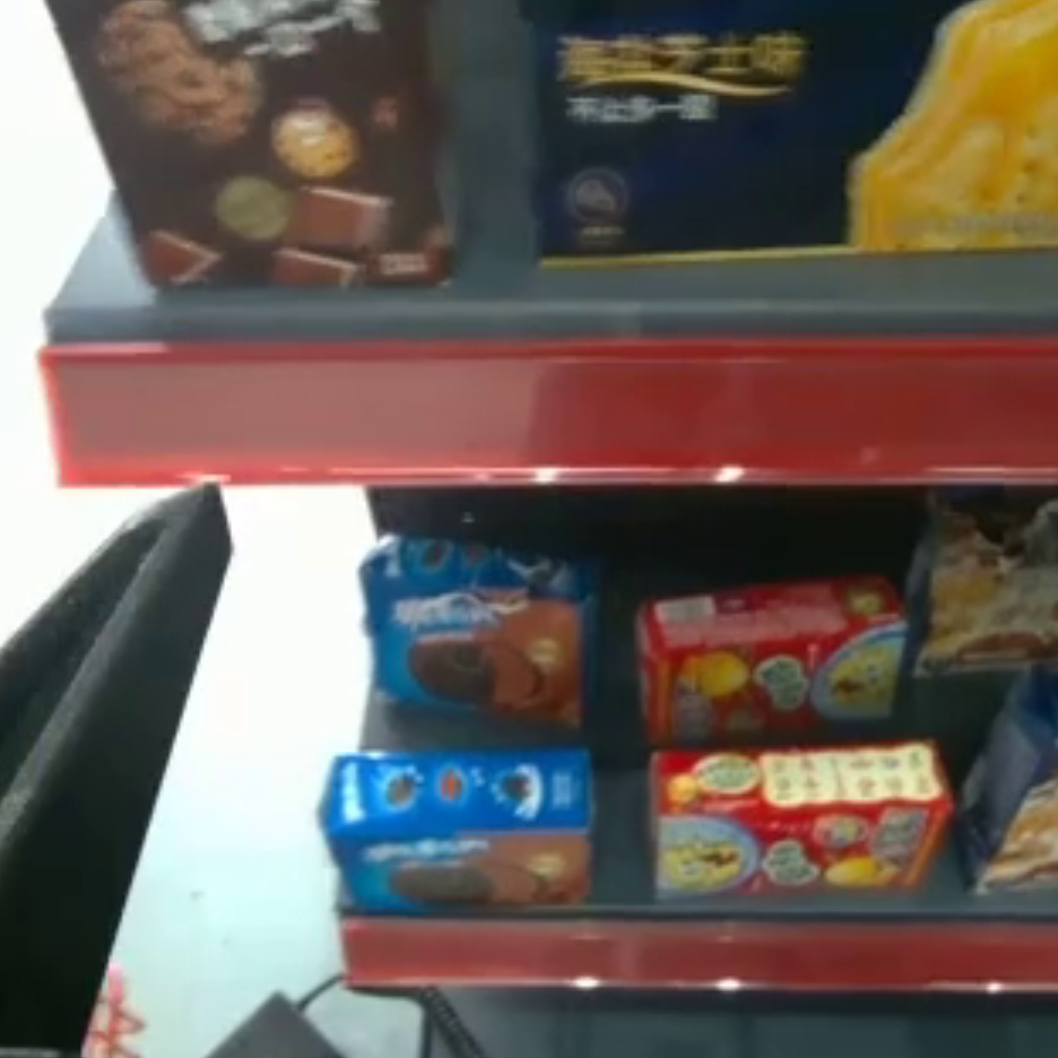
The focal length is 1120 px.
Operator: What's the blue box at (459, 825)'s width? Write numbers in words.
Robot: eight centimetres
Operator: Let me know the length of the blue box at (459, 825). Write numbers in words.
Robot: twelve centimetres
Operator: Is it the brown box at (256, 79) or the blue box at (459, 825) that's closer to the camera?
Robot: the brown box
